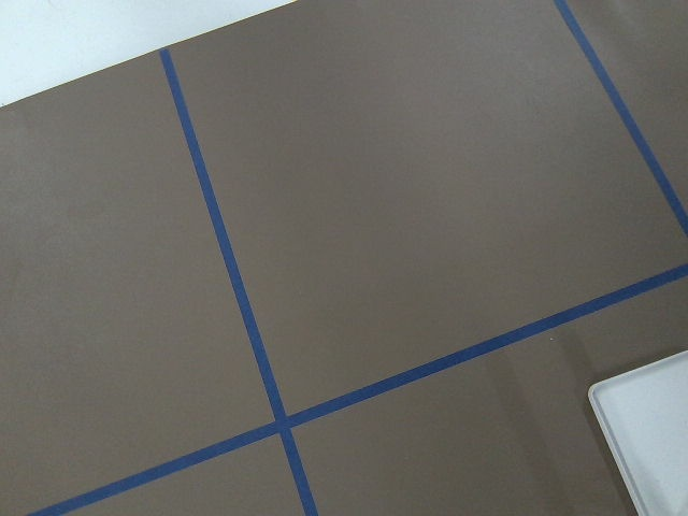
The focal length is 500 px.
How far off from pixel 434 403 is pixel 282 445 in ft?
0.444

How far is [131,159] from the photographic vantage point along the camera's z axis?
498 mm

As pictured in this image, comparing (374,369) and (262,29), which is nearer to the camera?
(374,369)

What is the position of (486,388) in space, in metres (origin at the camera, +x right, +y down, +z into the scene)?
(0.122, 0.110, 0.429)

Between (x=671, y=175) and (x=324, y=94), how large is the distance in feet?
1.112

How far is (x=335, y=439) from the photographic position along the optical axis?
0.426m

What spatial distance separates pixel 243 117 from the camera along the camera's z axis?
0.502 metres

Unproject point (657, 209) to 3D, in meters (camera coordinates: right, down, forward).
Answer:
(0.287, -0.048, 0.458)

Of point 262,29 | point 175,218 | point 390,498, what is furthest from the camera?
point 262,29

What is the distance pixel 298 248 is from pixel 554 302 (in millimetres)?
235

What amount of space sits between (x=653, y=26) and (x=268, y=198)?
16.66 inches

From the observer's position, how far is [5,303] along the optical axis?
470 mm

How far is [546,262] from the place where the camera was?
0.452 metres

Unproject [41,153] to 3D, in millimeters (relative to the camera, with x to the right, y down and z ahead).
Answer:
(-307, -109, 505)

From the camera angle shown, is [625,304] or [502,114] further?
[502,114]

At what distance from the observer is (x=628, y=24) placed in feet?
1.649

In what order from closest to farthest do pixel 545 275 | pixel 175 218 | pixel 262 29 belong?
pixel 545 275 < pixel 175 218 < pixel 262 29

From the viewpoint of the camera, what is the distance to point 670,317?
43.5cm

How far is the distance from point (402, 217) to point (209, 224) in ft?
0.604

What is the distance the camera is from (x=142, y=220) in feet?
1.582

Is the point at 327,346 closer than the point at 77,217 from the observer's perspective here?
Yes

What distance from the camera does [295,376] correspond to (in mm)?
441

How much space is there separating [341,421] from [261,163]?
0.831 ft
